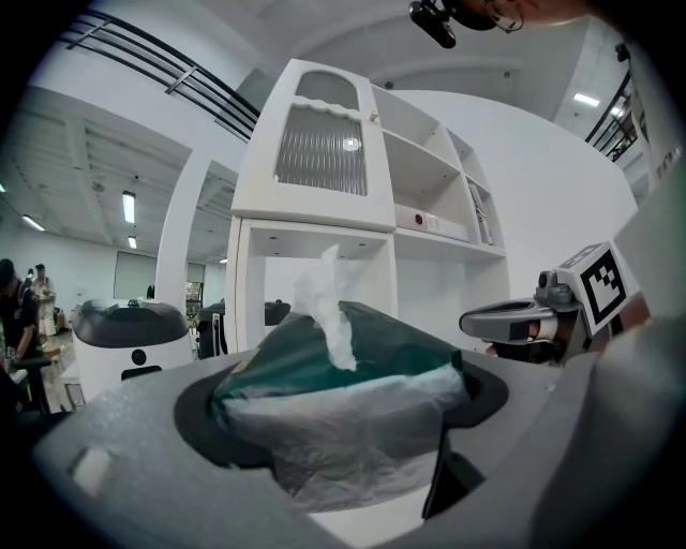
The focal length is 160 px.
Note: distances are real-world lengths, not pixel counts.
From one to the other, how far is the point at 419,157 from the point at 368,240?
1.341 ft

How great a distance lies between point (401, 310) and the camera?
1.08 meters

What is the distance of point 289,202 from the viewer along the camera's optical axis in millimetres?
242

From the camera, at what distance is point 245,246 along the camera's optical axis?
0.23 metres

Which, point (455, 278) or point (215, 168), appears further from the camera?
point (215, 168)

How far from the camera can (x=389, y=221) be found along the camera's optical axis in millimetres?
306

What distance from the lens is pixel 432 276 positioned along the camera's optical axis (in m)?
0.94

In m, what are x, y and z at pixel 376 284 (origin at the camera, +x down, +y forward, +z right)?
(0.028, 0.356, 0.071)

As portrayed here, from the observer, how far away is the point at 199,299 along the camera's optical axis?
15.006 ft

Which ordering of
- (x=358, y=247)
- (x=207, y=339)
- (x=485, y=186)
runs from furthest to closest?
(x=207, y=339)
(x=485, y=186)
(x=358, y=247)

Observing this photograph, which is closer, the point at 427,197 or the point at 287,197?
the point at 287,197

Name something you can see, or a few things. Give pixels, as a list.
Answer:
- pack (355,397)

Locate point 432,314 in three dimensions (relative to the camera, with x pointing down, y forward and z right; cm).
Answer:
(26.4, 91.1, 54.1)

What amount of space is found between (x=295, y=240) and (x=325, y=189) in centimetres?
11.4

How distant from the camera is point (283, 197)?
239 millimetres

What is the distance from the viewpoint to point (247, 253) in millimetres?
225

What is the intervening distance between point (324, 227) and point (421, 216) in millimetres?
251

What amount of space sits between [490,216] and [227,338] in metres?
1.04
